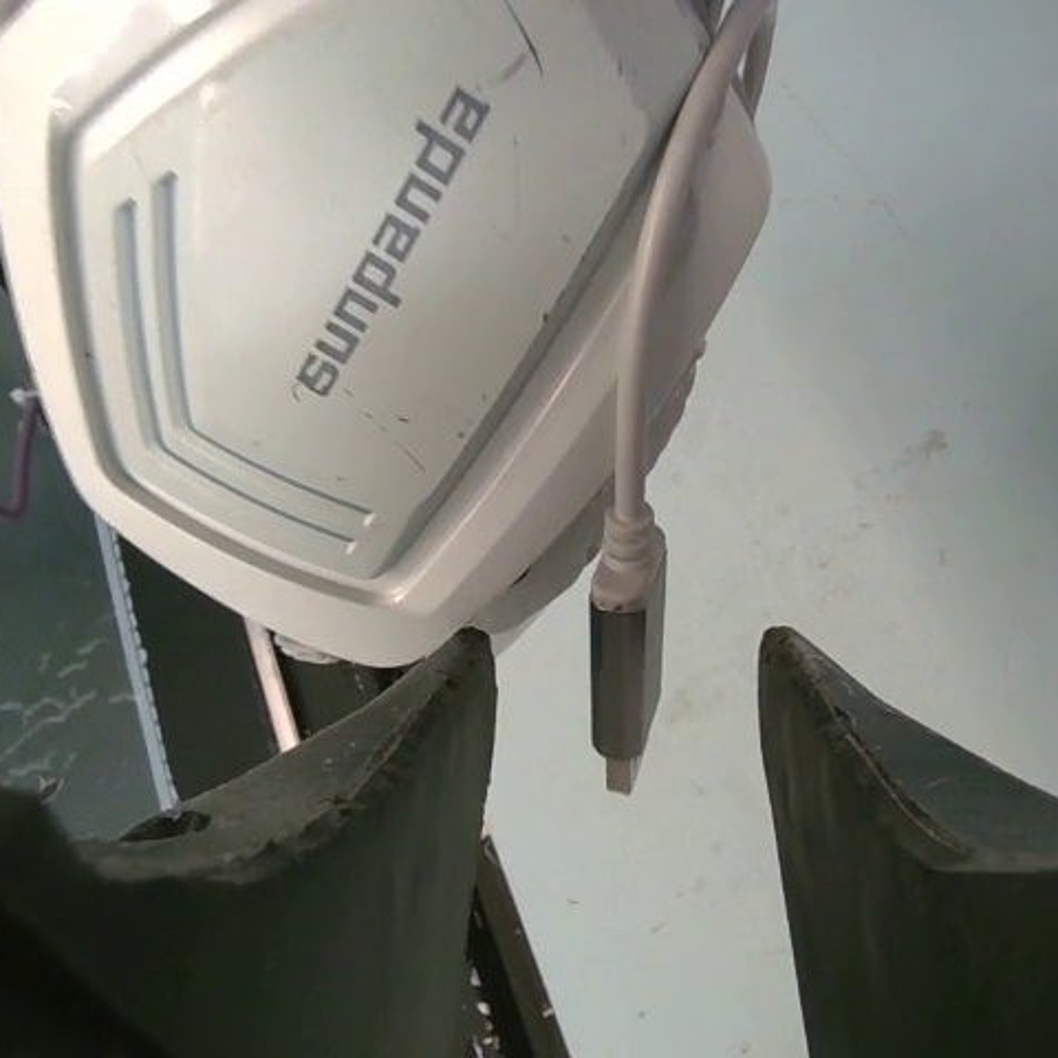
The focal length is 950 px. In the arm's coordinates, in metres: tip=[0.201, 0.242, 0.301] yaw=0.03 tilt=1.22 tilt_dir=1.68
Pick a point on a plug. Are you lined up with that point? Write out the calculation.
Plug: at (629, 574)
Where the gripper would land if lowered vertically: (622, 644)
Gap right in the picture ≈ 0.006 m
Gap up in the picture ≈ 0.005 m
Picture right, in the arm's axes = (cos(yaw), sin(yaw)) = (cos(0.03), sin(0.03)) = (1.000, 0.030)
Picture up, in the arm's axes = (-sin(yaw), cos(yaw)) = (-0.030, 1.000)
Move = gap right × picture right + gap up × picture up = 0.006 × (1.000, 0.030) + 0.005 × (-0.030, 1.000) = (0.006, 0.005) m
Target = tip + move = (0.201, 0.242) + (0.006, 0.005) = (0.207, 0.247) m
Distance to move = √(0.006² + 0.005²) = 0.008 m
Lined up (within 0.02 m)? 0.008 < 0.02, so yes
